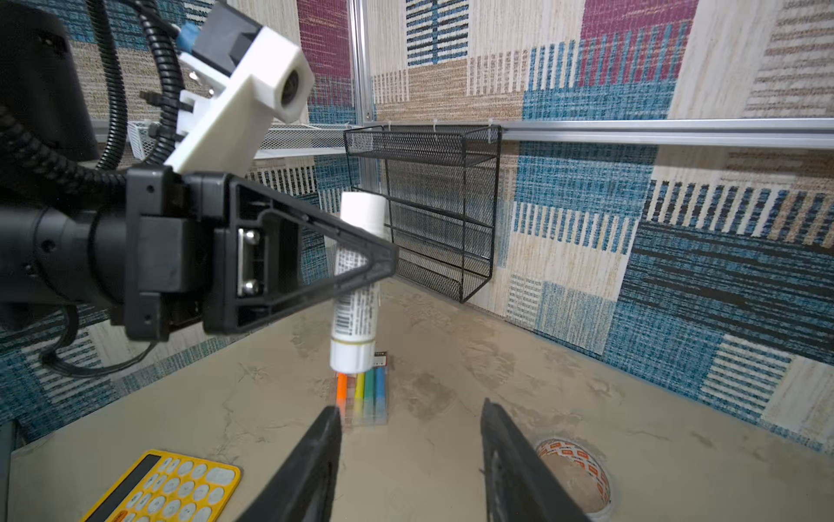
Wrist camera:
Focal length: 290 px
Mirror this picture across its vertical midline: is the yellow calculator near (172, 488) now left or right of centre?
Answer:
Right.
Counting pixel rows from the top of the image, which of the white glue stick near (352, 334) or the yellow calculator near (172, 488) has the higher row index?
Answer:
The yellow calculator.
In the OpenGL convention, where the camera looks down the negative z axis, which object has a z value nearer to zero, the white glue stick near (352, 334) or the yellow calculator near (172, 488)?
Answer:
The white glue stick.
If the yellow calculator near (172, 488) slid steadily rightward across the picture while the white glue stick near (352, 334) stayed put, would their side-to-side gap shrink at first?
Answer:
Yes.
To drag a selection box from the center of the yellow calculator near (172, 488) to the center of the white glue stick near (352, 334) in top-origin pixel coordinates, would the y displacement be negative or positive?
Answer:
Negative.
